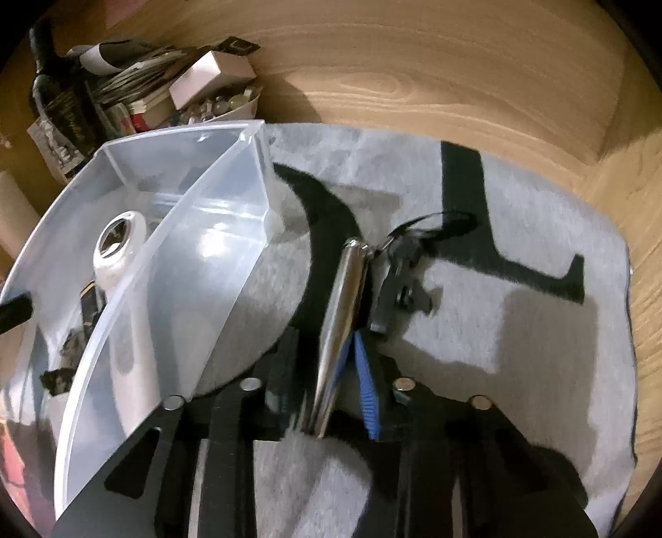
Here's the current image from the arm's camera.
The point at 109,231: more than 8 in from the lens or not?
no

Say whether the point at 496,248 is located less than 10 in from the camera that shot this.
yes

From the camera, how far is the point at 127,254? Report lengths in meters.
Depth: 0.114 m.

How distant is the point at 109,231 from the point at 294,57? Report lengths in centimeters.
Roughly 25.3 cm.

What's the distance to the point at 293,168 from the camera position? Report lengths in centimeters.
The point at 293,168 sits about 19.6 cm away.

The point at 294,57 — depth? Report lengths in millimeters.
Roughly 205 mm.

